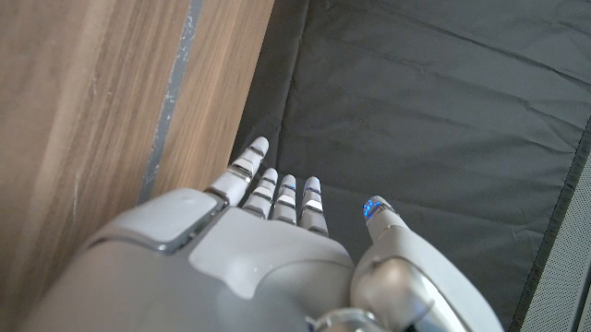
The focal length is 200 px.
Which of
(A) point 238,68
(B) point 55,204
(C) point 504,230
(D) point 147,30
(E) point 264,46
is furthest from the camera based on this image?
(C) point 504,230

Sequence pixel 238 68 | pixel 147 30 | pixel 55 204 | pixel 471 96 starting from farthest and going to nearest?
pixel 471 96, pixel 238 68, pixel 147 30, pixel 55 204

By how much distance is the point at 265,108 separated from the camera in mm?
455

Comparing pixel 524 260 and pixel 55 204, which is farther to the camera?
pixel 524 260

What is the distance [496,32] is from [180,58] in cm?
67.4

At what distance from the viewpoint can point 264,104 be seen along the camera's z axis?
1.489ft

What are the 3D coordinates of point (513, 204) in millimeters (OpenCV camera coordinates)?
(557, 75, 533)

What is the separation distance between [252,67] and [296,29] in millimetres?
128

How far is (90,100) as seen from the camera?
12.0 cm

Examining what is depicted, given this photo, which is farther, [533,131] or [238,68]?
[533,131]

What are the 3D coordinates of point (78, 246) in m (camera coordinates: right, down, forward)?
(-0.150, 0.046, 0.140)

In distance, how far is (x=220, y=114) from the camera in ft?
1.070

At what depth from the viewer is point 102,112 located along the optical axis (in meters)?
0.130

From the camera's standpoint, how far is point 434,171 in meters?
0.504

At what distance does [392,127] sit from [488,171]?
0.903 ft

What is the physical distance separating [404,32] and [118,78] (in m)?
0.539

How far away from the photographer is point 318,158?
0.477 metres

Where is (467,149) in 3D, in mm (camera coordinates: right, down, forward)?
(415, -53, 506)

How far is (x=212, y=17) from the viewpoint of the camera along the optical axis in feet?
0.741

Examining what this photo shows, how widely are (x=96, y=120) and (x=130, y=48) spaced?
50 mm

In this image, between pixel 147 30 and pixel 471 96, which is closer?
pixel 147 30

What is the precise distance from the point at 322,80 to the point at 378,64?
0.434ft

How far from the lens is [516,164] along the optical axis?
0.521 m
